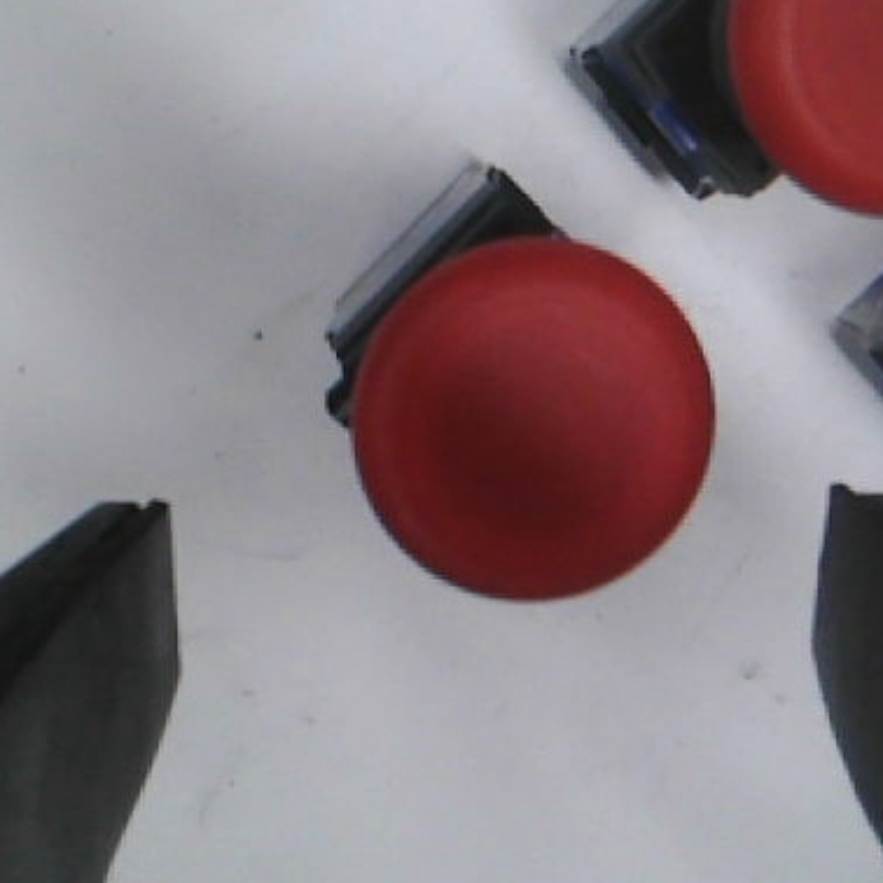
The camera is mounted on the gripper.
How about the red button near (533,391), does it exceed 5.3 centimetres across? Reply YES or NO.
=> NO
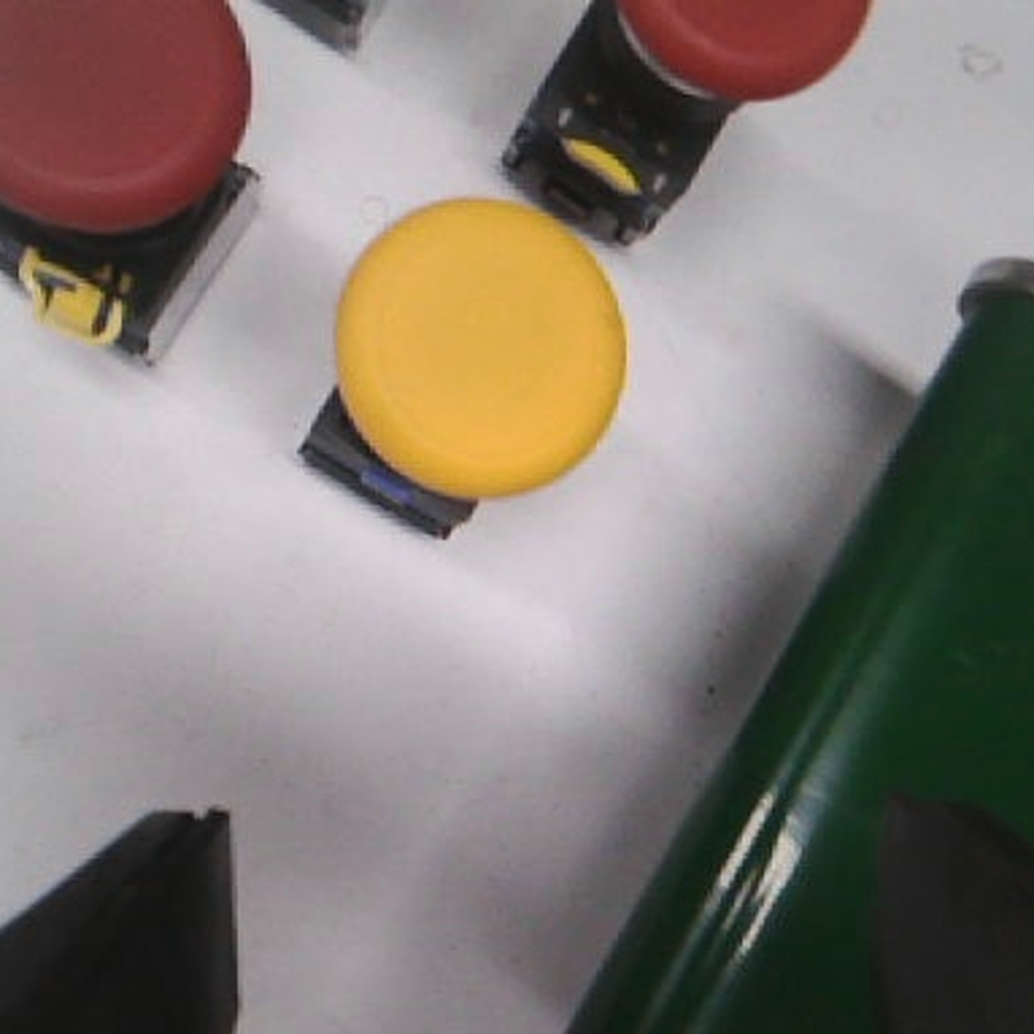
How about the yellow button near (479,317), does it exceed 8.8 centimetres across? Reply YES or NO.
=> NO
